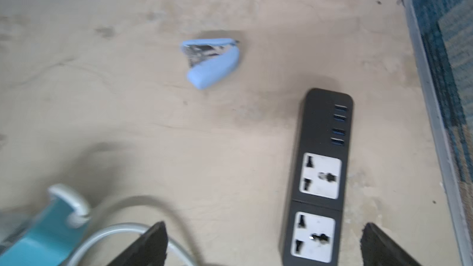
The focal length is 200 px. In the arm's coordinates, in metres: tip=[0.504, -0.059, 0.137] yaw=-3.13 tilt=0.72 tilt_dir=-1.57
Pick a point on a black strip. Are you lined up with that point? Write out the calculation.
Black strip: at (319, 183)
Spot straight below the gripper: (265, 207)
Offset right in the picture ~ 0.050 m
Offset up in the picture ~ 0.023 m
Picture right, in the arm's axes = (cos(yaw), sin(yaw)) = (cos(-3.13), sin(-3.13)) = (-1.000, -0.012)
Picture up, in the arm's axes = (-sin(yaw), cos(yaw)) = (0.012, -1.000)
Move = offset right * picture right + offset up * picture up = 0.050 * (-1.000, -0.012) + 0.023 * (0.012, -1.000) = (-0.050, -0.024) m
Goal = tip + move = (0.504, -0.059) + (-0.050, -0.024) = (0.454, -0.083) m
Length of the move = sqrt((-0.050)**2 + (-0.024)**2) = 0.055 m
Lined up (within 0.02 m)? 0.055 >= 0.02, so no
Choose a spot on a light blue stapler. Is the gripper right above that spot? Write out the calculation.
Light blue stapler: at (211, 61)
Spot straight below the gripper: (265, 207)
Offset right in the picture ~ -0.058 m
Offset up in the picture ~ 0.138 m
Picture right, in the arm's axes = (cos(yaw), sin(yaw)) = (cos(-3.13), sin(-3.13)) = (-1.000, -0.012)
Picture up, in the arm's axes = (-sin(yaw), cos(yaw)) = (0.012, -1.000)
Move = offset right * picture right + offset up * picture up = -0.058 * (-1.000, -0.012) + 0.138 * (0.012, -1.000) = (0.060, -0.137) m
Goal = tip + move = (0.504, -0.059) + (0.060, -0.137) = (0.564, -0.196) m
Length of the move = sqrt(0.060**2 + (-0.137)**2) = 0.150 m
Lined up (within 0.02 m)? 0.150 >= 0.02, so no
